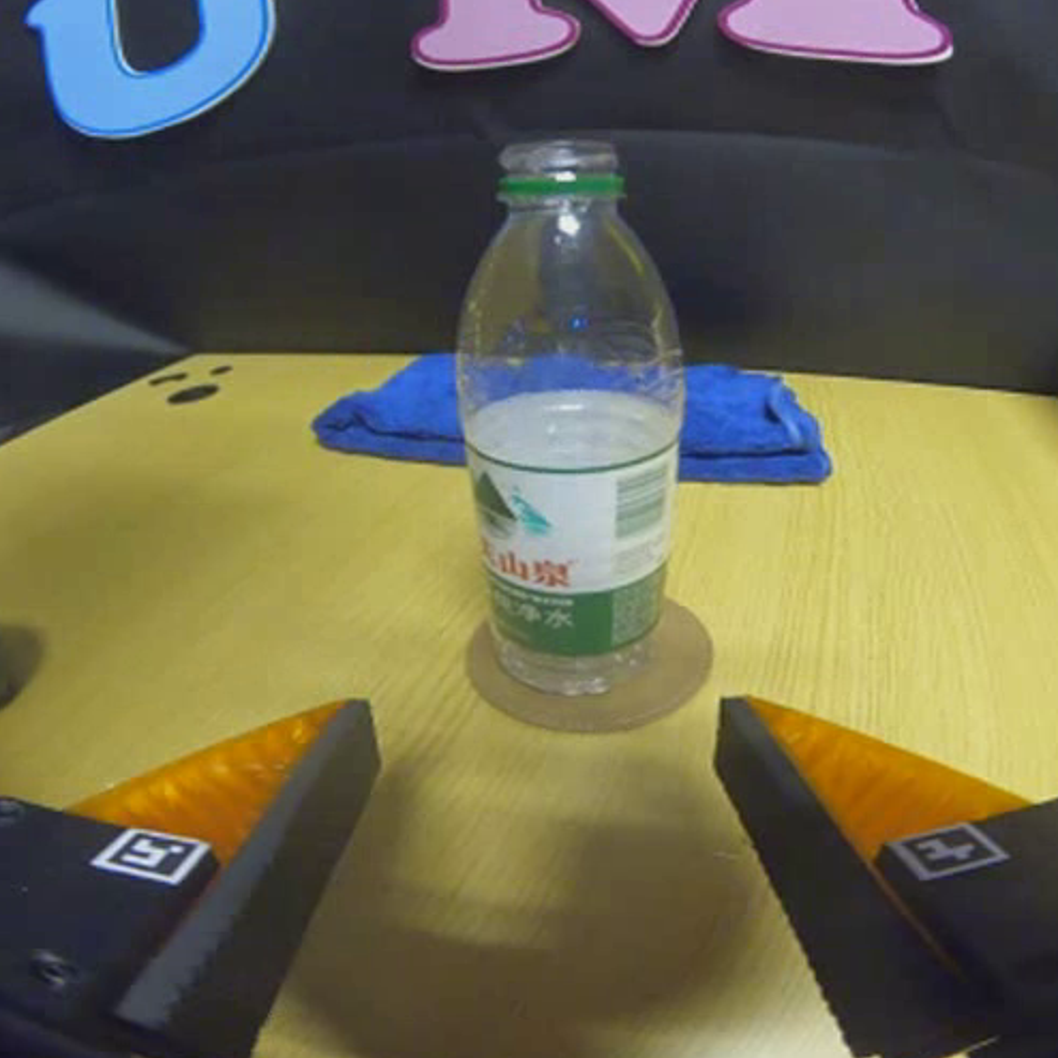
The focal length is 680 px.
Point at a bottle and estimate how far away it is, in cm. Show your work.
Position in the image: (568, 420)
Edge pixels: (459, 417), (684, 417)
Size in pixels = 684 - 459 = 225 px
True size ≈ 6.4 cm
Distance = focal length × true size / size in pixels = 680 × 6.4 / 225 = 19.3 cm
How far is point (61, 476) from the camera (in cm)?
48.3
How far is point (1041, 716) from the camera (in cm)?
19.4
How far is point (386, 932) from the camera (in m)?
0.151
